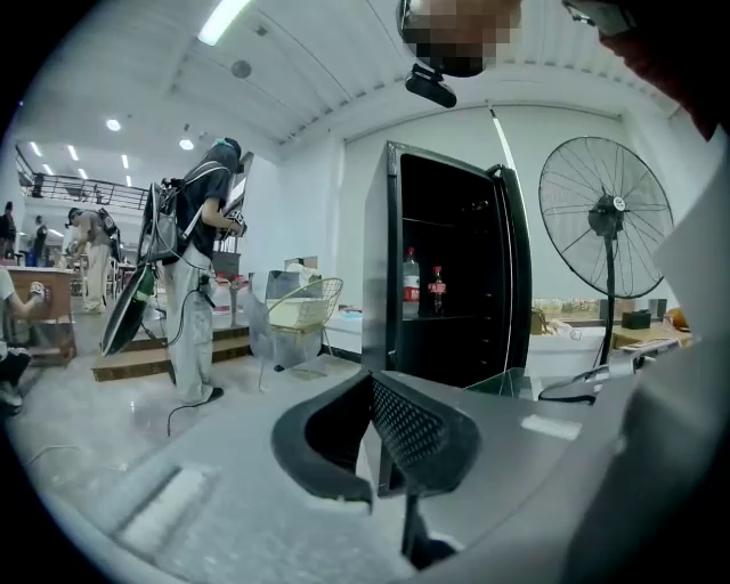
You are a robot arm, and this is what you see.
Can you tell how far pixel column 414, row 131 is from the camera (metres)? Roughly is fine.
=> Around 1.40 metres.
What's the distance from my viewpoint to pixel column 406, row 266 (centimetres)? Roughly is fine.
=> Around 57 centimetres.
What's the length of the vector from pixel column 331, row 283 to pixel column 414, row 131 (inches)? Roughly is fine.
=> Around 72 inches.
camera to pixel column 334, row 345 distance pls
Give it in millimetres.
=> Around 1570 millimetres.
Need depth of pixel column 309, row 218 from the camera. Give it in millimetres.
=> Around 1777 millimetres.
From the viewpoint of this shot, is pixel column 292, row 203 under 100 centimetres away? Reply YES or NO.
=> NO.
